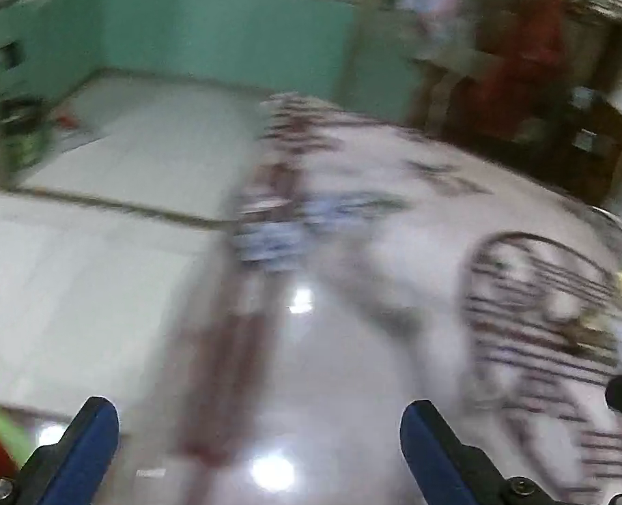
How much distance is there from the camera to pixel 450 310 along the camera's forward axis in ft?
1.283

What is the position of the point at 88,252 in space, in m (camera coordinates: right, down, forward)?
(-0.752, -0.009, 1.282)

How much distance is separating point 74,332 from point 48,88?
156.2 cm

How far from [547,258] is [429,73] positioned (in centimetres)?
83.6

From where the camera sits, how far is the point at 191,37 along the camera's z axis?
2.300 metres

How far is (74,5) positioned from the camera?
70.53 inches

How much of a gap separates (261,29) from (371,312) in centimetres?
239.6

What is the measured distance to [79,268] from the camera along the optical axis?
1225 millimetres

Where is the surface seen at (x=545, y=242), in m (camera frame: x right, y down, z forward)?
(0.354, -0.021, 0.559)

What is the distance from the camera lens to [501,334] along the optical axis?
1.275 feet

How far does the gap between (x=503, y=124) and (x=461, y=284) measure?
3.017ft

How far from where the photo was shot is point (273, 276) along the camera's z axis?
36.5cm

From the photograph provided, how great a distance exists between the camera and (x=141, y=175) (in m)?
1.664

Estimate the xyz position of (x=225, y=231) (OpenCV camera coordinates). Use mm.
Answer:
(-83, -21, 402)

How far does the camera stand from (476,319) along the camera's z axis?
15.49 inches

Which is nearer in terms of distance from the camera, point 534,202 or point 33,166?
point 534,202

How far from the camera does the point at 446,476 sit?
3.23 inches

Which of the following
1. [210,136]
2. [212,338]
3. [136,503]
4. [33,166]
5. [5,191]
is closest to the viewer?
[136,503]

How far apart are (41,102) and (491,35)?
1795mm

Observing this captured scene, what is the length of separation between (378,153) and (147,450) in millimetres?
501

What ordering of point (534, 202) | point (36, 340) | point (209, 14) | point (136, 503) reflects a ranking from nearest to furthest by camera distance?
point (136, 503) → point (534, 202) → point (36, 340) → point (209, 14)

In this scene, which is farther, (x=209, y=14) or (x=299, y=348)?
(x=209, y=14)
